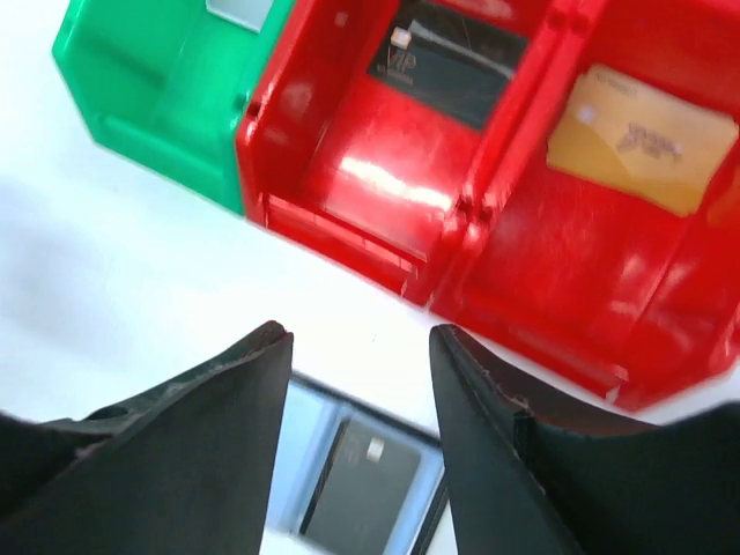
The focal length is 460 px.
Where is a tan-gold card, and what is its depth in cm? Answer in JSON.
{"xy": [642, 127], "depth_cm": 25.2}
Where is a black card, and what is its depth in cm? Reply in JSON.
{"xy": [445, 59], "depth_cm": 27.5}
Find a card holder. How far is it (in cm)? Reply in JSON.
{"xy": [303, 437], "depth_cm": 29.7}
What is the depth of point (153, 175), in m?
0.321
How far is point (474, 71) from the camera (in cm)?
27.2
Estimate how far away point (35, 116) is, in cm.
34.0
